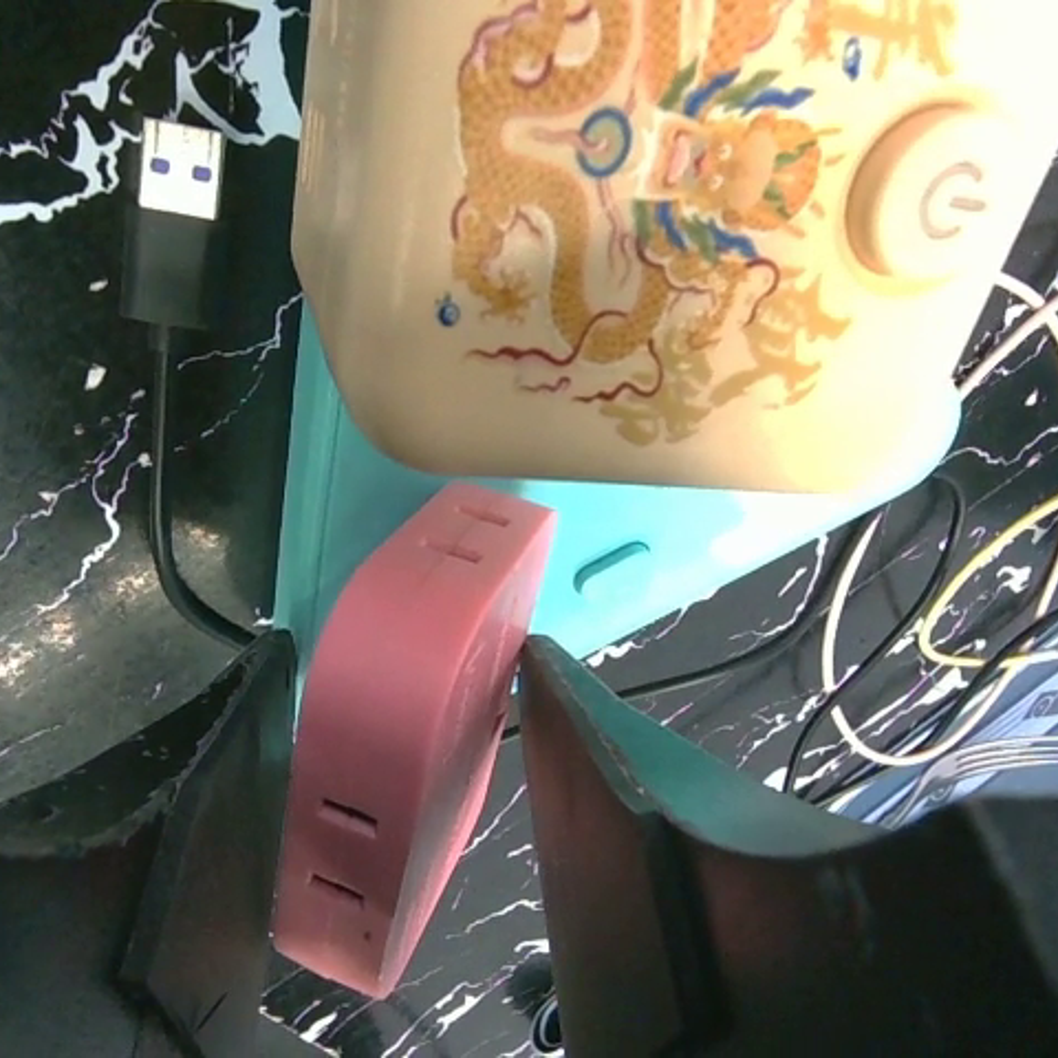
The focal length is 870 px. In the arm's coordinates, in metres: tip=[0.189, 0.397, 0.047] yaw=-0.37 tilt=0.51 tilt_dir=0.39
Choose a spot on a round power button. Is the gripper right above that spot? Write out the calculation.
Round power button: pixel (924, 199)
Spot straight below the gripper: (406, 650)
Gap right in the image: about 0.025 m
Gap up in the image: about 0.080 m
Image right, in the arm's axes = (cos(yaw), sin(yaw)) = (cos(-0.37), sin(-0.37)) = (0.932, -0.362)
Image up, in the arm's axes = (-sin(yaw), cos(yaw)) = (0.362, 0.932)
Move = gap right * image right + gap up * image up = 0.025 * (0.932, -0.362) + 0.080 * (0.362, 0.932) = (0.052, 0.066) m
New position = tip + move = (0.189, 0.397) + (0.052, 0.066) = (0.241, 0.463) m
Distance to move = sqrt(0.052^2 + 0.066^2) = 0.084 m
Lined up (within 0.02 m)? 0.084 >= 0.02, so no
